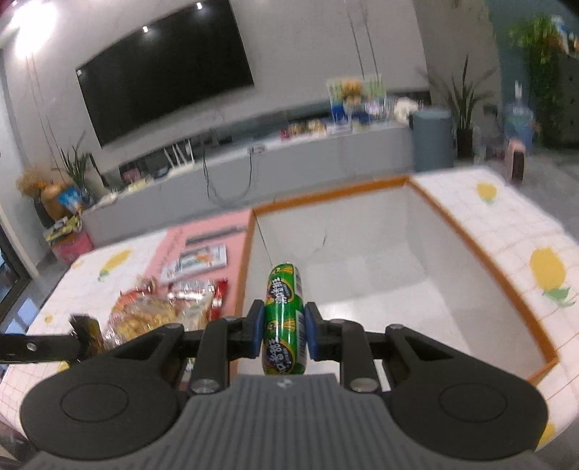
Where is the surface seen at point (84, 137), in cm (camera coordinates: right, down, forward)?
(-157.0, -82.1, 158.0)

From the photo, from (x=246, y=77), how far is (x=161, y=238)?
1.243 meters

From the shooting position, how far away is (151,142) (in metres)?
1.679

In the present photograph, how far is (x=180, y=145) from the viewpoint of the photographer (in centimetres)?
168.3

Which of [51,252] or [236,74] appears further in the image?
[51,252]

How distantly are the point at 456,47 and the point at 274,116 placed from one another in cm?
145.8

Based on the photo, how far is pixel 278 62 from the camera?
4.646 feet

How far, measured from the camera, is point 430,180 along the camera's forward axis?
1.811 ft

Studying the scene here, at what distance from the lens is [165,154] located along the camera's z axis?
5.639ft

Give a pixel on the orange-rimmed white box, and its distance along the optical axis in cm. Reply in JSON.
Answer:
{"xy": [481, 253], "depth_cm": 18.5}

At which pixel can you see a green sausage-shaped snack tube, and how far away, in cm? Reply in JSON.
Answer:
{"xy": [285, 318], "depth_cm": 11.9}

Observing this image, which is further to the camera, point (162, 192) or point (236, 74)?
point (162, 192)

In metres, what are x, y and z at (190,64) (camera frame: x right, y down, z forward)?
(-0.576, -1.082, 1.318)

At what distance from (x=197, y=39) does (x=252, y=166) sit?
89.8 cm

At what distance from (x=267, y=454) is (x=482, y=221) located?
0.501 meters

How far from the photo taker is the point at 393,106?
4.808 feet

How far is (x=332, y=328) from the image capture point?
0.312ft

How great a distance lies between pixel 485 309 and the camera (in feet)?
0.612
